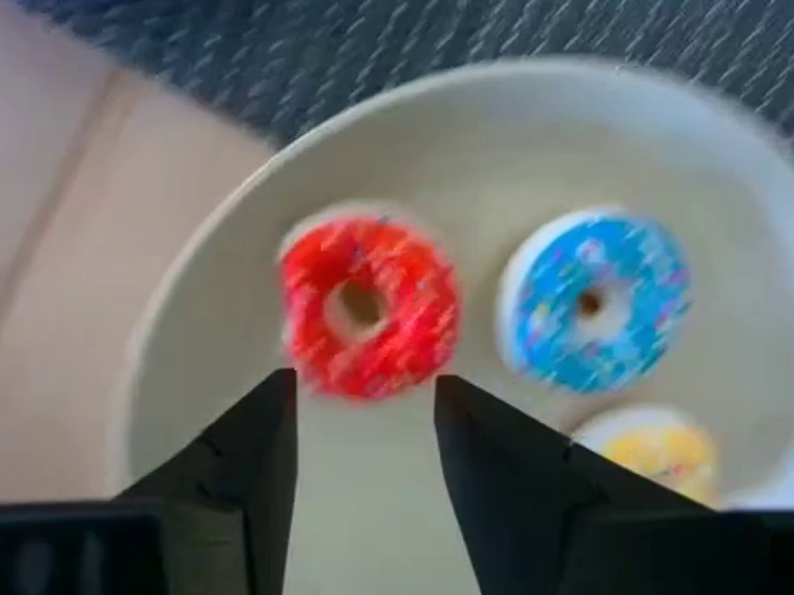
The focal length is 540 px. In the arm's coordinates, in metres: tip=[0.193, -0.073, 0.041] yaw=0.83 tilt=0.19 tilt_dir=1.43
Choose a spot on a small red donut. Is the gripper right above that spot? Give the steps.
Small red donut: at (363, 250)
Going straight down, the gripper lands at: (352, 359)
Gap right in the image ≈ 0.003 m
Gap up in the image ≈ 0.027 m
Image right, in the arm's axes = (cos(yaw), sin(yaw)) = (cos(0.83), sin(0.83)) = (0.675, 0.738)
Image up, in the arm's axes = (-sin(yaw), cos(yaw)) = (-0.738, 0.675)
Move = gap right × image right + gap up × image up = 0.003 × (0.675, 0.738) + 0.027 × (-0.738, 0.675) = (-0.018, 0.020) m
New position = tip + move = (0.193, -0.073) + (-0.018, 0.020) = (0.175, -0.053) m
Distance to move = √((-0.018)² + 0.020²) = 0.027 m
Lined up (within 0.02 m)? 0.027 ≥ 0.02, so no
